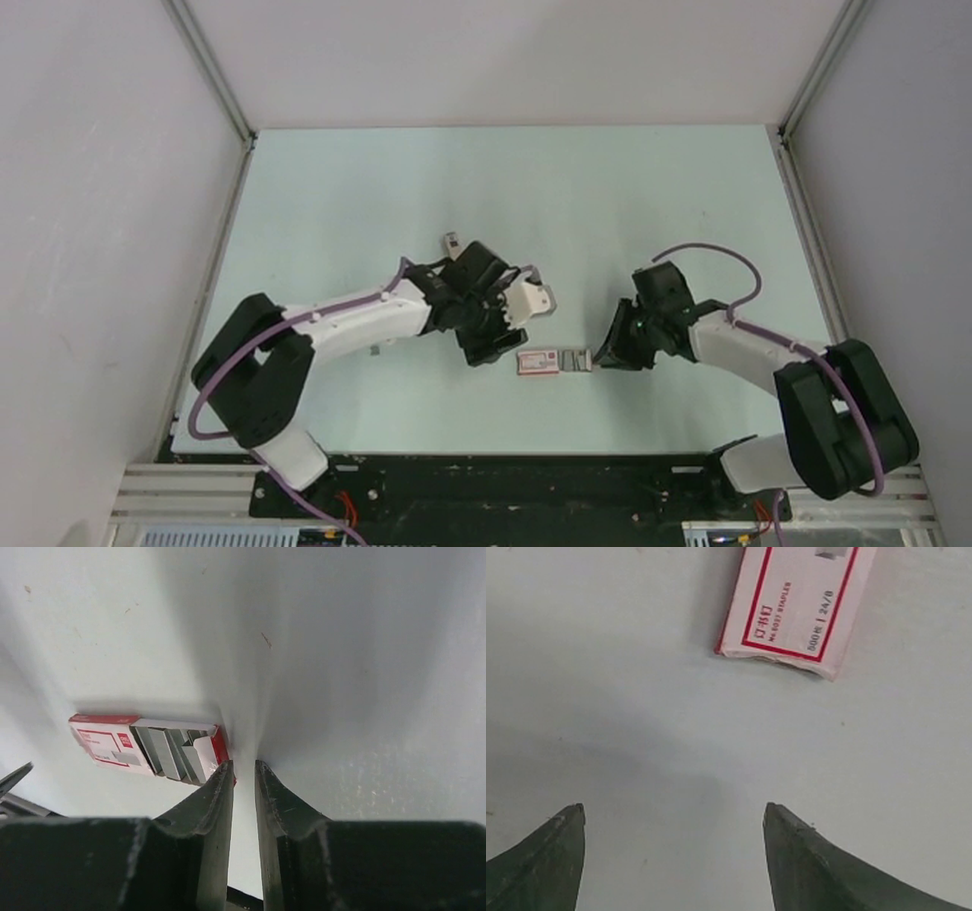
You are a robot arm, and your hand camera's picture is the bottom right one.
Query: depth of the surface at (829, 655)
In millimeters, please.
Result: 158mm
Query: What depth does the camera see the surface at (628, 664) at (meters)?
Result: 0.165m
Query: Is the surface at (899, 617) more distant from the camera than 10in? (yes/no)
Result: No
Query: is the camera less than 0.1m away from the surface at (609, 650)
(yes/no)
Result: No
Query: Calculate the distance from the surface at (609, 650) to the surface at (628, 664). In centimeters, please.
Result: 0.8cm
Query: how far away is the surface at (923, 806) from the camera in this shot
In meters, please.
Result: 0.190m
